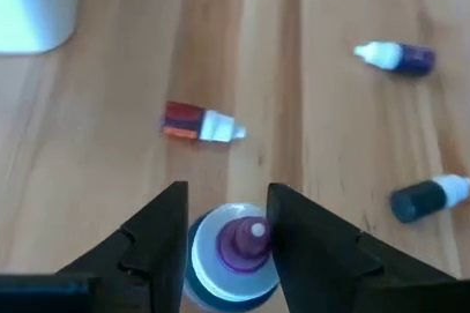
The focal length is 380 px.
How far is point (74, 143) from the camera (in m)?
0.220
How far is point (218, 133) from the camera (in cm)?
21.7
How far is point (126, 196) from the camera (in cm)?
20.9
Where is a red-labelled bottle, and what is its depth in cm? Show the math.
Pixel: (193, 123)
Endpoints: (164, 117), (245, 133)
Apparent size = sqrt((245 - 164)^2 + (133 - 117)^2) = 83 px
Real size ≈ 4.9 cm
Depth = focal length * real size / apparent size = 380 * 4.9 / 83 = 22.4 cm
